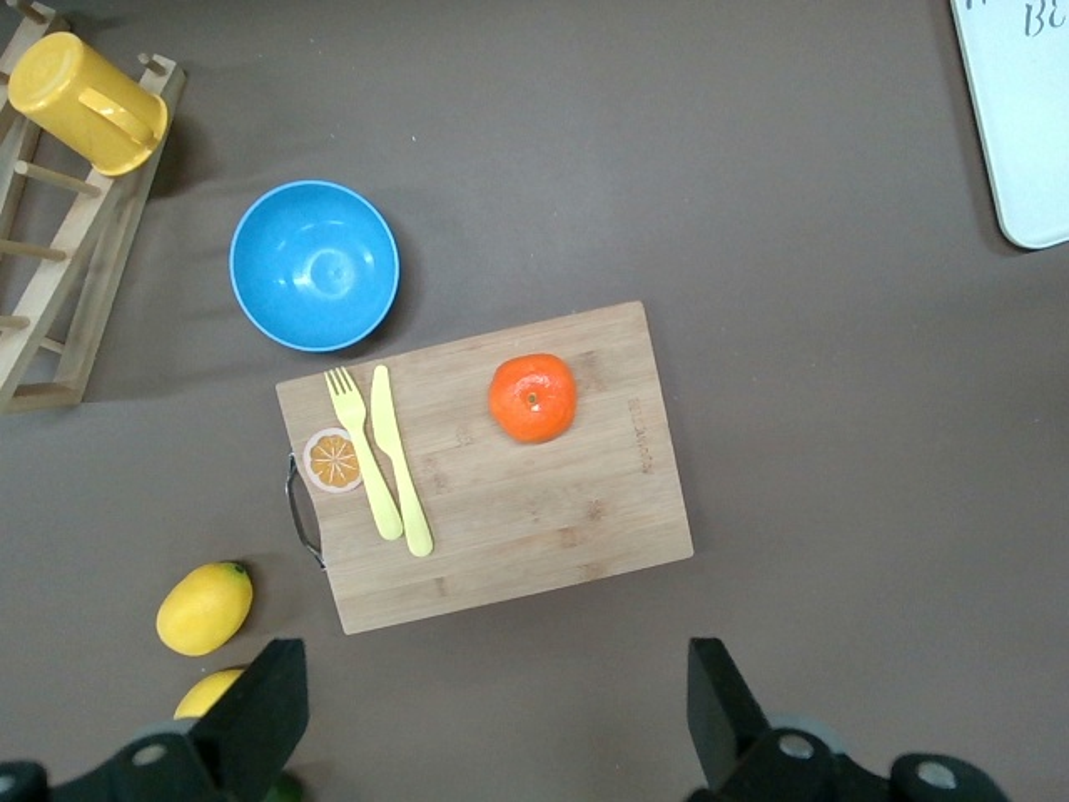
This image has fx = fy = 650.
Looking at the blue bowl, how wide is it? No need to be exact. Approximately 13 cm
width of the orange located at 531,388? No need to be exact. Approximately 7 cm
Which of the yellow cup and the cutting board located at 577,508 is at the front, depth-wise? The yellow cup
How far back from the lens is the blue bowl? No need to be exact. Approximately 55 cm
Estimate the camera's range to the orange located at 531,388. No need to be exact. Approximately 52 cm
